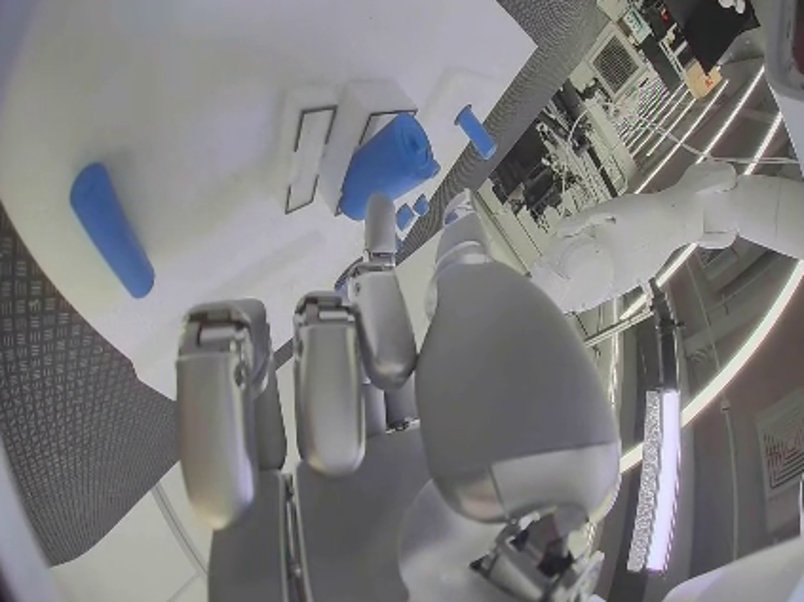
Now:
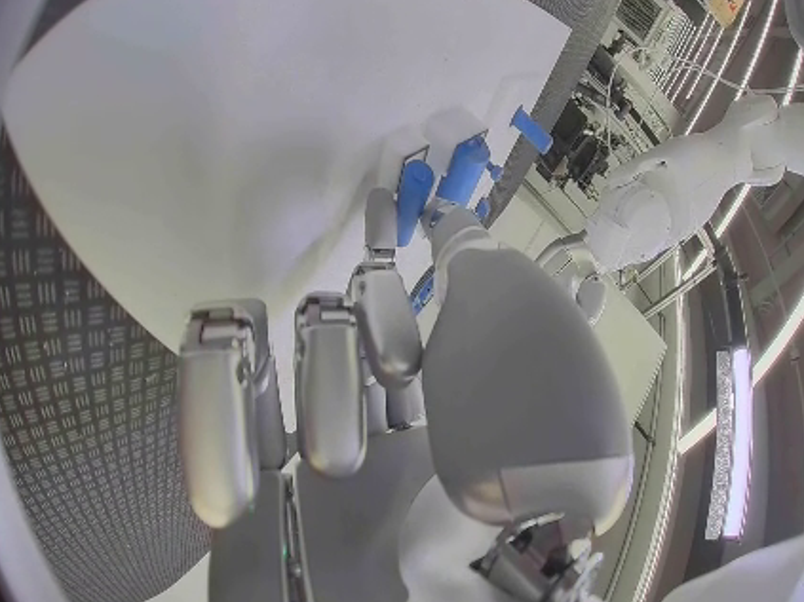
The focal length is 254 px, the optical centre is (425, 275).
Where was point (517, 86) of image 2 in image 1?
[465, 81]
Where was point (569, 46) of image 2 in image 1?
[533, 64]
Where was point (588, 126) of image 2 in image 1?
[546, 156]
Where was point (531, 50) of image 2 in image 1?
[486, 48]
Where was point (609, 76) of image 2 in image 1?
[575, 117]
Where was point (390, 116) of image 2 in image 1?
[297, 65]
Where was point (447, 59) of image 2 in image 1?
[374, 20]
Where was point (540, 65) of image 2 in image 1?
[497, 70]
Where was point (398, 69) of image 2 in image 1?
[309, 13]
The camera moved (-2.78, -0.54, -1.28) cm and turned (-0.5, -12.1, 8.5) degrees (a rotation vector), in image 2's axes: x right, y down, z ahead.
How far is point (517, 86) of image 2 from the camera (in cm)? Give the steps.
Same point in image 1: (465, 81)
Lens distortion: too large to triangulate
Depth ≈ 19.6 cm
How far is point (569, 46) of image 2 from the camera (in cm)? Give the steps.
Same point in image 1: (533, 64)
Lens distortion: too large to triangulate
Depth ≈ 26.0 cm
